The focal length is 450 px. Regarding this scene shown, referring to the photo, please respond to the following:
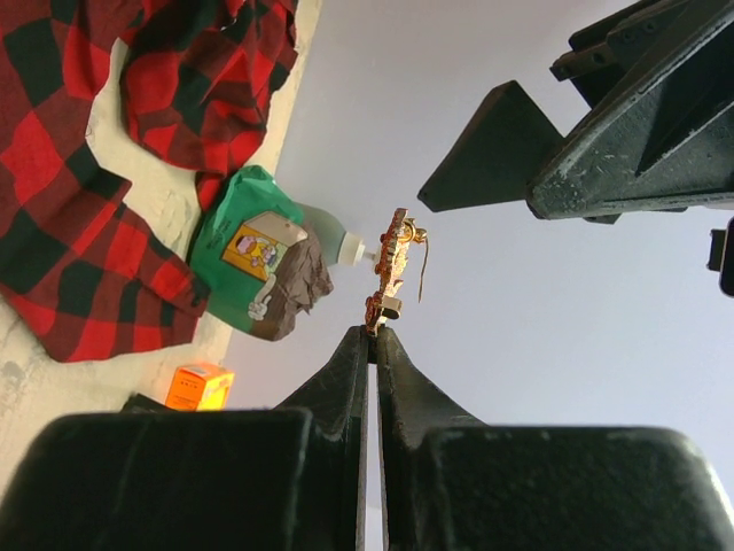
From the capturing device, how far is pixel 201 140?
42.0 centimetres

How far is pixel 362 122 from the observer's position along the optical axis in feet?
2.264

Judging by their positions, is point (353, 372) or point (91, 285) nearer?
point (353, 372)

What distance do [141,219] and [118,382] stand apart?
0.163m

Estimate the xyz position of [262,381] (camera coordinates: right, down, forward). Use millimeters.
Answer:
(-185, 161, 732)

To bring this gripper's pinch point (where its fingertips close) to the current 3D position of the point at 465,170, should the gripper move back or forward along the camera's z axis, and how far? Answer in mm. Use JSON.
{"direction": "forward", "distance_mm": 73}

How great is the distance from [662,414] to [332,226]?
58.9cm

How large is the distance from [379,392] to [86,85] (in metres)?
0.291

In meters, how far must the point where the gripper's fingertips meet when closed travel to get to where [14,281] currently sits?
0.229

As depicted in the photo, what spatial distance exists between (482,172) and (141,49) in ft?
0.807

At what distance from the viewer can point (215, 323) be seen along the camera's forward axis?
63.8 centimetres

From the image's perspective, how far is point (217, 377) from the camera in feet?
1.909

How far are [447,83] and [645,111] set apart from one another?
60.1 cm

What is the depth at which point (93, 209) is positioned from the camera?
0.287 m

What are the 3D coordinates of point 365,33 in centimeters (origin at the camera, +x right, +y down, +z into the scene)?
(-1.6, -37.7, 67.9)

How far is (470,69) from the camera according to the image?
2.219ft

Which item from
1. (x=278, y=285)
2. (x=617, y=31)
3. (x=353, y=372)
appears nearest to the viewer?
(x=353, y=372)

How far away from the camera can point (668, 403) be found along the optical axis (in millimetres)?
697

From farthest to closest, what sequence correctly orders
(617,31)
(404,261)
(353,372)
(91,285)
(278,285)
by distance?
(278,285) > (91,285) > (617,31) > (404,261) > (353,372)

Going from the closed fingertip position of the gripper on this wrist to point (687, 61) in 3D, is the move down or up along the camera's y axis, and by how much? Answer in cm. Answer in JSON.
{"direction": "up", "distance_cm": 8.3}

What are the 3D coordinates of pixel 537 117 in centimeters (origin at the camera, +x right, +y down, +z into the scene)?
(8.2, -8.3, 22.7)

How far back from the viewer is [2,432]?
0.976 ft

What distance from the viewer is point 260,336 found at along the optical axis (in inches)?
20.41

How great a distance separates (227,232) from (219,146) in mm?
91

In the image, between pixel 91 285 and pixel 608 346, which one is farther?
pixel 608 346

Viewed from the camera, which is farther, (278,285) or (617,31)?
(278,285)

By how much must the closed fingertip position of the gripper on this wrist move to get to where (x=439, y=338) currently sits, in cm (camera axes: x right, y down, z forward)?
(10.2, 7.0, 56.3)
